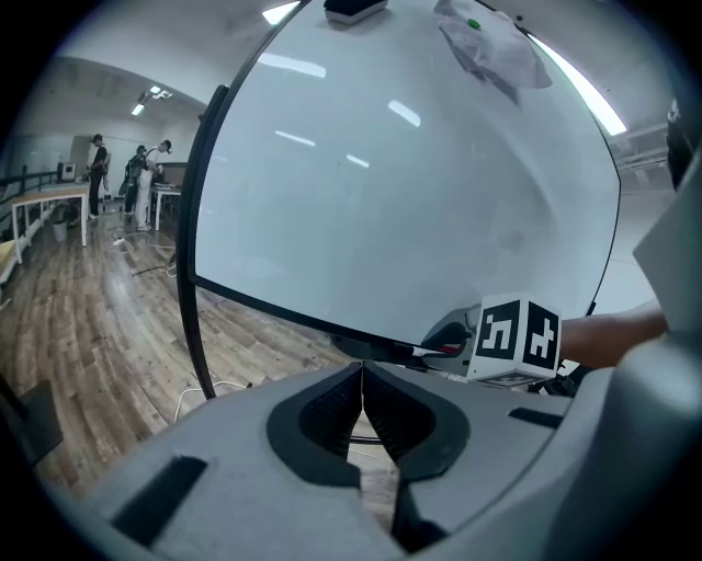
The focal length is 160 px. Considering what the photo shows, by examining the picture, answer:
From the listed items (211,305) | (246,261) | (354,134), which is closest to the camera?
(354,134)

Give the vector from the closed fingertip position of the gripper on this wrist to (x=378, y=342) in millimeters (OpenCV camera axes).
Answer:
(33, 55, 169)

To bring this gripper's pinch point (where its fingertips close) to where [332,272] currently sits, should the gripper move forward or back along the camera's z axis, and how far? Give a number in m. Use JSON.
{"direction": "forward", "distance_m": 0.128}

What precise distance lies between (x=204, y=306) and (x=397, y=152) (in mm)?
1756

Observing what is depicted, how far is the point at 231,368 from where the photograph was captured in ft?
2.77

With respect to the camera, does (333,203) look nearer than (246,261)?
Yes

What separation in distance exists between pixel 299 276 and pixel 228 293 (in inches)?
5.57

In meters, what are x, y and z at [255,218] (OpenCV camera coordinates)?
(-0.143, -0.089, 0.206)

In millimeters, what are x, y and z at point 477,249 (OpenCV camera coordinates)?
(194, -50, 228)

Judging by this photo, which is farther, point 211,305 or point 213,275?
point 211,305

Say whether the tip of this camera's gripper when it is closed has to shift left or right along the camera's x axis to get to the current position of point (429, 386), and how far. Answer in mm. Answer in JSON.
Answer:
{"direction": "right", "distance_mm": 27}

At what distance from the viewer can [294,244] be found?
0.22 m

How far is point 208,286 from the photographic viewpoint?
0.791 ft

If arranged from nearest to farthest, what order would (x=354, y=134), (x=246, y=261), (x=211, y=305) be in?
(x=354, y=134) < (x=246, y=261) < (x=211, y=305)

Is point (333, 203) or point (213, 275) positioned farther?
point (213, 275)

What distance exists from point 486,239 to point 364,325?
0.25m

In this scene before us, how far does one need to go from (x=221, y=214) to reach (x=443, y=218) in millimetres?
329

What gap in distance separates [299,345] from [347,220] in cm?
120.0

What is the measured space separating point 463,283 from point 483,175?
174 mm

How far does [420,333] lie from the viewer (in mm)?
278

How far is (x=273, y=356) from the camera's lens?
102.8cm

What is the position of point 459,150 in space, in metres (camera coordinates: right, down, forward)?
(0.147, -0.186, 0.178)

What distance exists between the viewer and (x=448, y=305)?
0.853 ft

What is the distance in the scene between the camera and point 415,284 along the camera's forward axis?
0.25m

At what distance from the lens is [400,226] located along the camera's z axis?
21.6 centimetres

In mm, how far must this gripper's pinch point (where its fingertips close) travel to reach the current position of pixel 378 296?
148

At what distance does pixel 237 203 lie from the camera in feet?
0.65
